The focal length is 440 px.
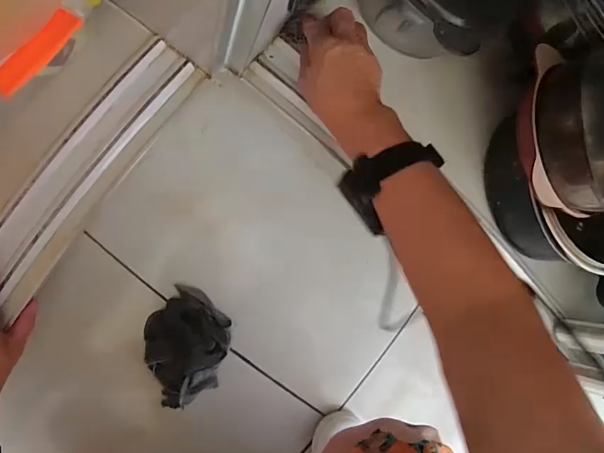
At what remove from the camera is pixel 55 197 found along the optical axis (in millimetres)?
373

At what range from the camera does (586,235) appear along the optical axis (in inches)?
17.26

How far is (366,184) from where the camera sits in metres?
0.371

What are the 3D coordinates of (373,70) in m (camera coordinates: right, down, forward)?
(0.071, -0.148, 0.399)

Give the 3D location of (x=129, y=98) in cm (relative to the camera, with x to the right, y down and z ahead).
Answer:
(-16.9, -12.8, 39.9)

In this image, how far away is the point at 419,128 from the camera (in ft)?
1.607

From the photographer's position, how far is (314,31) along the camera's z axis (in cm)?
40.8

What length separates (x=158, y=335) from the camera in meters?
0.520

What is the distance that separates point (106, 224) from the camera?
0.617 meters

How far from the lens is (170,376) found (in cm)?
52.5

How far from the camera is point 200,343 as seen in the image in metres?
0.525
